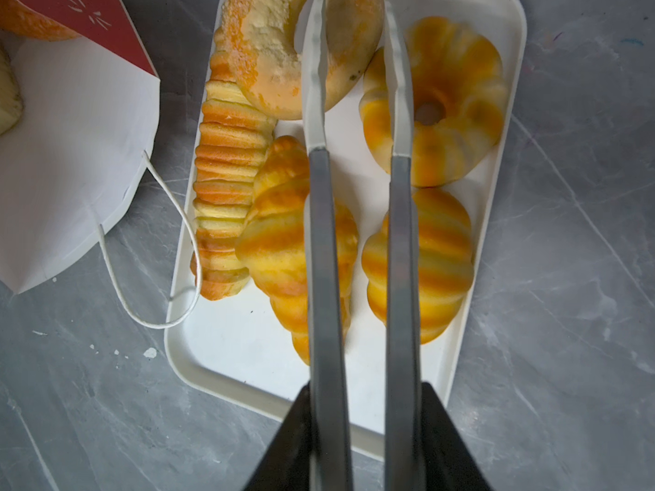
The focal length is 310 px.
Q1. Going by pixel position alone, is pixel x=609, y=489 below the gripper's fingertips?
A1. Yes.

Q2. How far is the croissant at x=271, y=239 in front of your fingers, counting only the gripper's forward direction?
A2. 10.1 cm.

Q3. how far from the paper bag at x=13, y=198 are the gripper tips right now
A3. 34.0 cm.

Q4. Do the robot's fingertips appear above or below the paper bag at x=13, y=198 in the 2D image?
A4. Below.

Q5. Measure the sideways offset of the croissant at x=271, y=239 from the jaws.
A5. Left: 5.3 cm.

